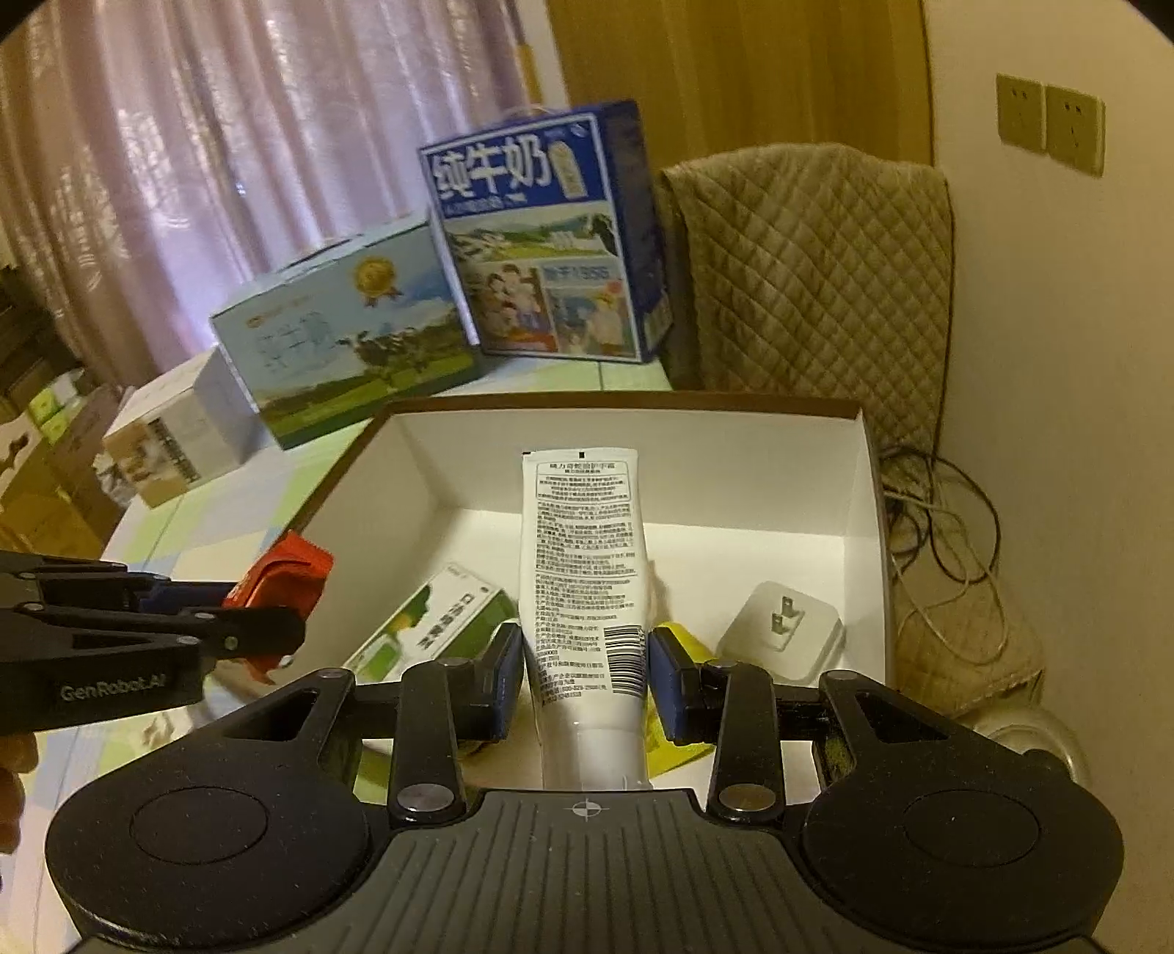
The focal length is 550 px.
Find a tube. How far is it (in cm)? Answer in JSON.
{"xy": [585, 561], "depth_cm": 16.0}
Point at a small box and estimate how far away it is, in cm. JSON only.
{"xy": [548, 213], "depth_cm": 49.2}
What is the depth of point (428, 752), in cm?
6.7
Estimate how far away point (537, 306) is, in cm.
58.4
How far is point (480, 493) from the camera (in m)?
0.448
